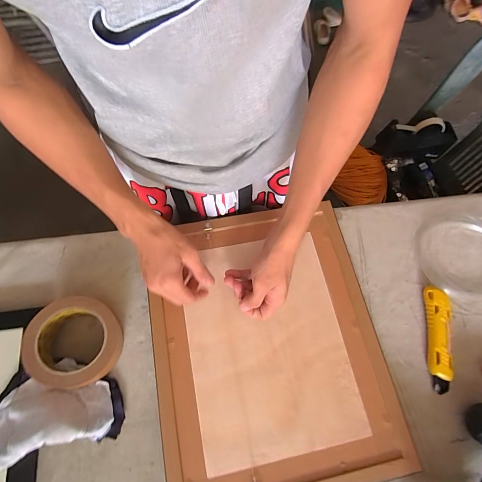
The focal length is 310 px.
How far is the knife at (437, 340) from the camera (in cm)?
44.8
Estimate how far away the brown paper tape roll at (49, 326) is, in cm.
40.2
